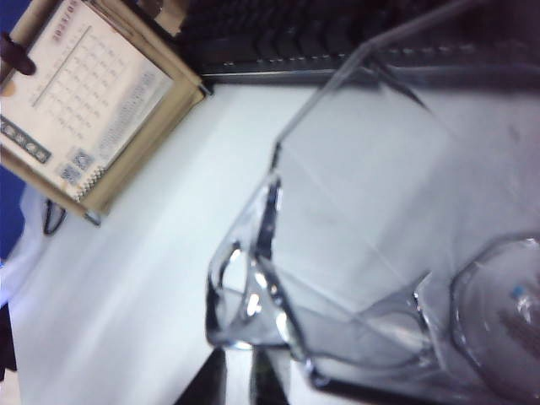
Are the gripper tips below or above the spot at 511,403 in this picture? Above
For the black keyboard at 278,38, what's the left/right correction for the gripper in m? Right: 0.007 m
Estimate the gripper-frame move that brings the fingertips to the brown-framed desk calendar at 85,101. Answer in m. Left: 0.178 m / down: 0.030 m / forward: 0.298 m
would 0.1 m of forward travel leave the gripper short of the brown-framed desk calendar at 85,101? Yes
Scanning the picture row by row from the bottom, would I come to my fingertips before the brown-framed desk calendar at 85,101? Yes
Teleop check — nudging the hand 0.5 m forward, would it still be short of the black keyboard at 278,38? No
